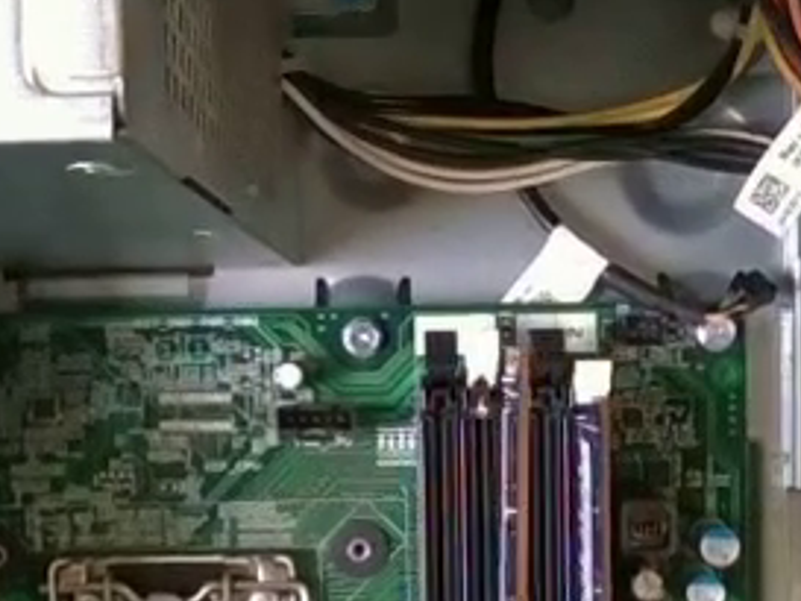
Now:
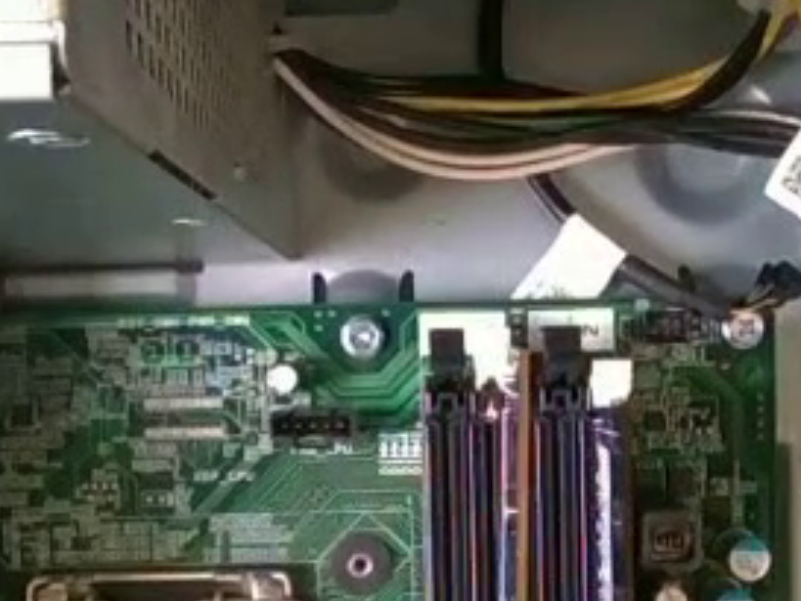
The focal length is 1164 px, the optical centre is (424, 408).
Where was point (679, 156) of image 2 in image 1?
[658, 172]
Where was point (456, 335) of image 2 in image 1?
[449, 337]
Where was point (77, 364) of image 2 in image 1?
[96, 361]
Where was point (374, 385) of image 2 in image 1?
[372, 382]
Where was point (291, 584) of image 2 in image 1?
[295, 567]
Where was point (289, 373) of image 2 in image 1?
[293, 371]
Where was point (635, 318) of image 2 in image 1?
[616, 321]
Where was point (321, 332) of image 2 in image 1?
[323, 333]
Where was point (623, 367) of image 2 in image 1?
[603, 368]
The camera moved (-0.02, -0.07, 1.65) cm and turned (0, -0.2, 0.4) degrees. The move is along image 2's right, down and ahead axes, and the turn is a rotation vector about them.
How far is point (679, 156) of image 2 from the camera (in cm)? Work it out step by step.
In image 1: (658, 172)
Lens distortion: small
Without the rotation = (658, 172) rotated by (0, 0.2, -0.4) degrees = (661, 170)
Parallax in x = 661 - 679 = -18 px
Pixels from centre = 661 - 424 = 237 px
Depth = (focal length * move right - pixels from centre * move ahead) / parallax = (1164 * (-0.02) - 237 * 1.65) / (-18) = (-23.28 - 391.05) / (-18) = -414.33 / (-18) = 23.0 cm
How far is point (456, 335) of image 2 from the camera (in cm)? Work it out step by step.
In image 1: (449, 337)
Lens distortion: small
Without the rotation = (449, 337) rotated by (0, 0.2, -0.4) degrees = (453, 337)
Parallax in x = 453 - 456 = -3 px, too small to triangulate
Depth by eye ≈ 20.5 cm
